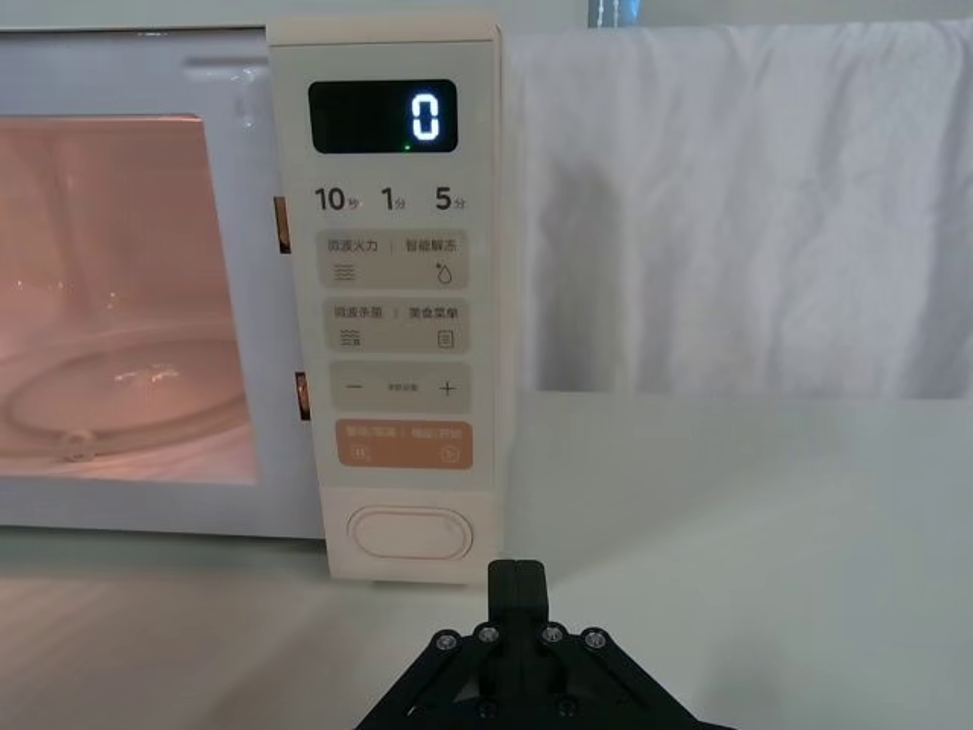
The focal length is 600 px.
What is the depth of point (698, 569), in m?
0.317
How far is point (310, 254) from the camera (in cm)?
23.1
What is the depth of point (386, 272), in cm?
23.1
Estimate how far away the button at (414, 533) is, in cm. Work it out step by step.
Real size ~ 5.7 cm
Endpoints: (348, 533), (472, 533)
Size in the image = 472 - 348 = 124 px
Distance = focal length * real size / size in the image = 600 * 5.7 / 124 = 27.6 cm
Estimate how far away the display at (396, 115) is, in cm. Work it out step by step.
Real size ~ 5.2 cm
Endpoints: (311, 117), (457, 115)
Size in the image = sqrt((457 - 311)**2 + (117 - 115)**2) = 146 px
Distance = focal length * real size / size in the image = 600 * 5.2 / 146 = 21.4 cm
